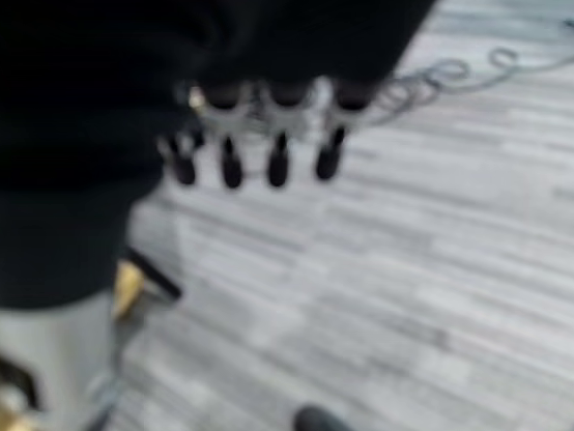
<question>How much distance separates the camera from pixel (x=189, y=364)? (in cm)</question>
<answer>60.8 centimetres</answer>
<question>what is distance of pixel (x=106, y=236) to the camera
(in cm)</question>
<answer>12.9 centimetres</answer>
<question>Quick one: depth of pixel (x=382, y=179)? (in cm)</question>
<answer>82.8 centimetres</answer>
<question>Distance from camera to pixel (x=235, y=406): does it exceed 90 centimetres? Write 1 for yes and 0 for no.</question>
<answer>0</answer>
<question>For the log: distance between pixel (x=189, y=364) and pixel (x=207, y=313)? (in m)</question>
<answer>0.106 metres</answer>
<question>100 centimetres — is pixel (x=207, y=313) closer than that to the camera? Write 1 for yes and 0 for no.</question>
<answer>1</answer>
